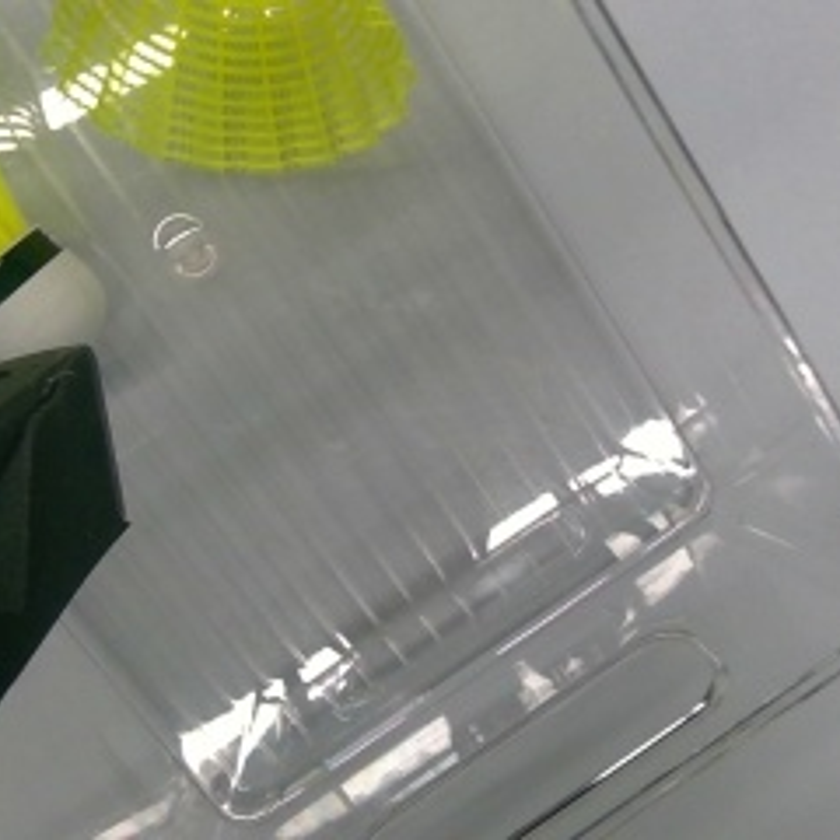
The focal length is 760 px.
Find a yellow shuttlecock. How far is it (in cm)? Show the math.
Location: (253, 85)
Edge pixels: (61, 85), (411, 85)
Apparent size = 411 - 61 = 350 px
Actual size ≈ 6.9 cm
Distance = focal length × actual size / apparent size = 760 × 6.9 / 350 = 15.0 cm
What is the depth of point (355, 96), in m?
0.165
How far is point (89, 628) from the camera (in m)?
0.184
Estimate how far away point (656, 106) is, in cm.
18.8
